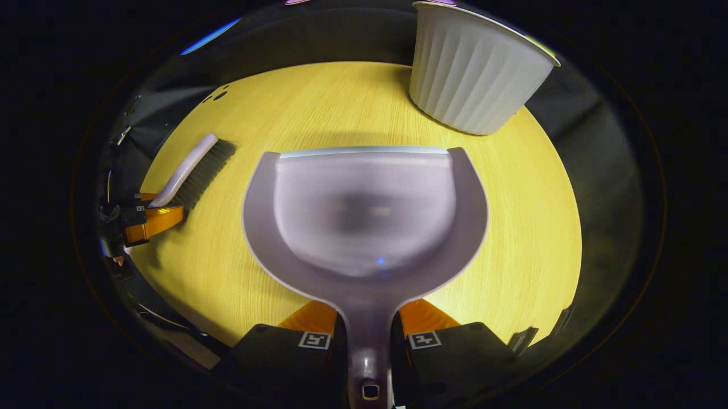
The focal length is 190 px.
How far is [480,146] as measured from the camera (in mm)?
220

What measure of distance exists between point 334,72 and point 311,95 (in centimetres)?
12.8

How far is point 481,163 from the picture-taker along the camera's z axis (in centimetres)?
20.8

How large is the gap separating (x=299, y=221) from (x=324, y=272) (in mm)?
55

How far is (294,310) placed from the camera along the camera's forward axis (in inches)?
5.74

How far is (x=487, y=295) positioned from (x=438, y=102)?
0.932ft

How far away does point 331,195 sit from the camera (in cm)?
16.3

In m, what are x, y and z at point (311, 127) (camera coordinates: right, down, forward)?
(-0.076, -0.131, 0.226)

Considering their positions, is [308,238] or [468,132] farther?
[468,132]

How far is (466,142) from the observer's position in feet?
0.726

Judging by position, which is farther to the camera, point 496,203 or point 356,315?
point 496,203

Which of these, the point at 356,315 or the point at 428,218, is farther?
the point at 428,218

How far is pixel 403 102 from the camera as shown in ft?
0.820

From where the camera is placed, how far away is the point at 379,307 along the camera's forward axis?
104 millimetres

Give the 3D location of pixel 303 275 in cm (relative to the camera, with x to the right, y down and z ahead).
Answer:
(-4.7, 5.7, 12.4)

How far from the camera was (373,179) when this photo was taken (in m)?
0.164

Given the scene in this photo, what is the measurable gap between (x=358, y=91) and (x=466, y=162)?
24.6 centimetres
